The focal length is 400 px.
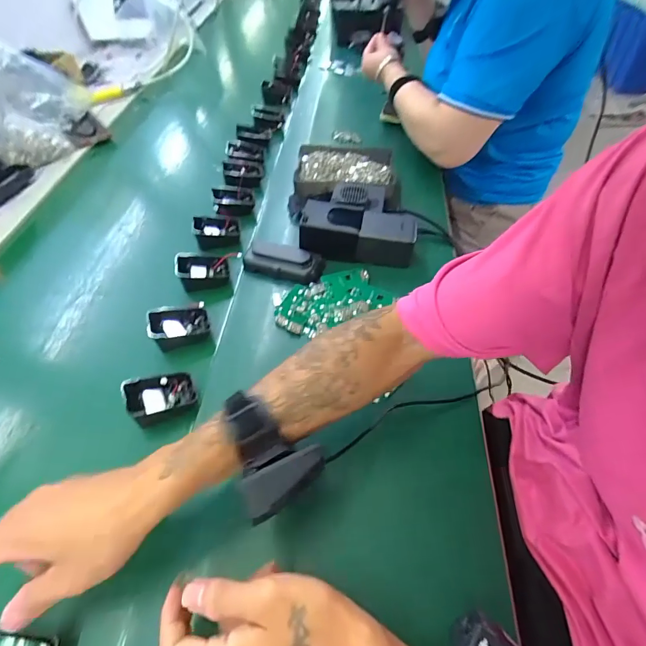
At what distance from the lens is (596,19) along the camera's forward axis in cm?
54.8

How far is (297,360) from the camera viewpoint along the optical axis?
33.1 cm

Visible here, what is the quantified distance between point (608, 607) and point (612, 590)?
0.017m

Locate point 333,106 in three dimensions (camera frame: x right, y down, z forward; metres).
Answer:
(0.022, -0.443, 0.810)

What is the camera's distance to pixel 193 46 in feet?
3.773

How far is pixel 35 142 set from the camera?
75.9 centimetres

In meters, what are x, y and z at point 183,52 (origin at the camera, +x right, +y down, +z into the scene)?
(-0.393, -0.762, 1.115)

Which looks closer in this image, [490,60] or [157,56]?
[490,60]

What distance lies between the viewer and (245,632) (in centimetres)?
24.5

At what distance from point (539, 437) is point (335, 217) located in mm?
369

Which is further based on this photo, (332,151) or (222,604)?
(332,151)

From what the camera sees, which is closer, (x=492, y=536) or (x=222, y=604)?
(x=222, y=604)

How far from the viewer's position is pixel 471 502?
0.398 meters

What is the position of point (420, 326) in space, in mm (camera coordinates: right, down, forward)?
(78, 3, 317)

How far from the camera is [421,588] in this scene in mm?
360

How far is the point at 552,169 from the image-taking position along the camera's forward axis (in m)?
0.756

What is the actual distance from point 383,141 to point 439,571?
29.57 inches

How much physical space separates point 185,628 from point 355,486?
18.6 centimetres

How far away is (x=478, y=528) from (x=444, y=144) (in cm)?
55.9

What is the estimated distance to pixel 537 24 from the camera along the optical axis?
540 millimetres

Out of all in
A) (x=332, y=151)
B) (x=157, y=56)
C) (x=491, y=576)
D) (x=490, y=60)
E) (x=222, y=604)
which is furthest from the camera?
(x=157, y=56)

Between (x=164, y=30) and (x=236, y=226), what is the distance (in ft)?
3.262

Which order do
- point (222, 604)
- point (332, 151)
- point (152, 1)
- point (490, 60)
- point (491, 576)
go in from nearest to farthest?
point (222, 604), point (491, 576), point (490, 60), point (332, 151), point (152, 1)
